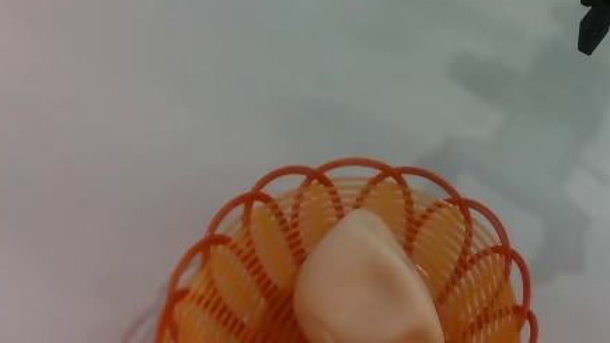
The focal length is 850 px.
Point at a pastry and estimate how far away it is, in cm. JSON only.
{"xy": [365, 297], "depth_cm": 31.6}
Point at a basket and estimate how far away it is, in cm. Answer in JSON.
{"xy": [225, 275], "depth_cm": 32.7}
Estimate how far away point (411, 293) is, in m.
0.317
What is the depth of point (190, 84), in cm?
47.7
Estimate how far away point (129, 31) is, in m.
0.500
